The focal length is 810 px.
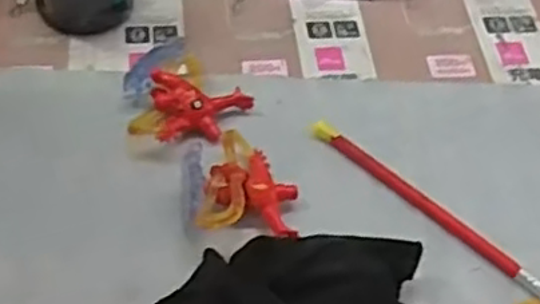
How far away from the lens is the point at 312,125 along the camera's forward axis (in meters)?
0.39

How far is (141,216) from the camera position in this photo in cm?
35.2

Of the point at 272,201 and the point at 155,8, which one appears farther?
the point at 155,8

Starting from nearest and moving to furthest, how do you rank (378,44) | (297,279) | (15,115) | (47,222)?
(297,279) < (47,222) < (15,115) < (378,44)

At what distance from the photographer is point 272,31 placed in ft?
1.42

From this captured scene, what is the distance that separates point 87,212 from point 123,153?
3.7cm

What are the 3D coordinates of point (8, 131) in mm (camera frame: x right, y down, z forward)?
(-122, -10, 371)

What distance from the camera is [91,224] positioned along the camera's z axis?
1.132 ft

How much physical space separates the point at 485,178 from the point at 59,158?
0.20 m

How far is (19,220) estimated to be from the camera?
0.34 meters

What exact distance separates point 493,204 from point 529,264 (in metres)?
0.03

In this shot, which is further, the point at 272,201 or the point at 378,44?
the point at 378,44

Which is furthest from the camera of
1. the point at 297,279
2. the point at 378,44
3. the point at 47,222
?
the point at 378,44

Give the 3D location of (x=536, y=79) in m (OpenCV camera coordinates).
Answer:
(0.134, -0.036, 0.423)

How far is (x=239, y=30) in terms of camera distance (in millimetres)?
432

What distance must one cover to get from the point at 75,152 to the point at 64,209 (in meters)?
0.03

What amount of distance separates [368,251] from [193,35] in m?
0.17

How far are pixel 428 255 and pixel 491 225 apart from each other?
0.04m

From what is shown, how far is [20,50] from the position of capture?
41.1 cm

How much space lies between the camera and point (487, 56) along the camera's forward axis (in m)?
0.43

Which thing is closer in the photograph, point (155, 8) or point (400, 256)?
point (400, 256)

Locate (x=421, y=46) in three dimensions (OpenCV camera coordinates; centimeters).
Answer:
(7.9, -5.5, 43.5)

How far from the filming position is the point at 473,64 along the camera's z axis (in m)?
0.43
